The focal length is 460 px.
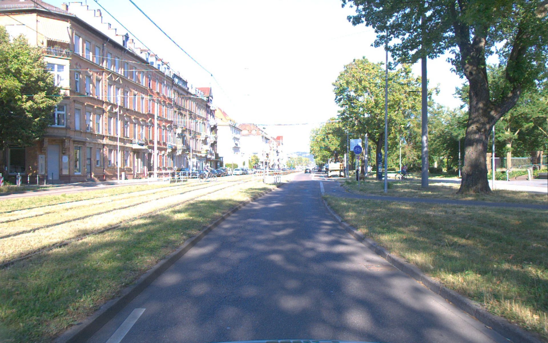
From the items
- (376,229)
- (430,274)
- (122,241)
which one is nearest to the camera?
(430,274)

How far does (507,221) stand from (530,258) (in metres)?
3.91

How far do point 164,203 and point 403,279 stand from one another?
12051mm

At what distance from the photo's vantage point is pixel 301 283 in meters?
6.43

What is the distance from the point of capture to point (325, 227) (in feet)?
41.6

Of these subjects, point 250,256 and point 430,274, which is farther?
point 250,256

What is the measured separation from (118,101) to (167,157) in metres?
20.2

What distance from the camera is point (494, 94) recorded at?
65.6ft

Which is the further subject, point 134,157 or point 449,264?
point 134,157

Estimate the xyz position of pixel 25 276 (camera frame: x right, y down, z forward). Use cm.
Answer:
(-300, 122, 547)

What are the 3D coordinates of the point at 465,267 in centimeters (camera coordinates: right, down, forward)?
(272, 136, 670)

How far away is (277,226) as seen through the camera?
42.0 ft

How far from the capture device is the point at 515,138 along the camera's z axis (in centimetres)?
4711

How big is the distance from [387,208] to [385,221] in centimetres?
449

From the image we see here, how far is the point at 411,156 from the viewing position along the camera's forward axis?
72138mm

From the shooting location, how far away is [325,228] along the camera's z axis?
12.5m

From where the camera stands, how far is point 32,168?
44360 millimetres

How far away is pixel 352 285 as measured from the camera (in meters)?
6.19

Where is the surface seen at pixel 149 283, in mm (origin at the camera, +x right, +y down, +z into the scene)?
(-1693, 1434, 6031)

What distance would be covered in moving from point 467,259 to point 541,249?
62.5 inches

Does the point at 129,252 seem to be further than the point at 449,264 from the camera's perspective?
Yes

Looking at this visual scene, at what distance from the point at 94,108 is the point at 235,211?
4073cm

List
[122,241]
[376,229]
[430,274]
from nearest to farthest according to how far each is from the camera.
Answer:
[430,274], [122,241], [376,229]
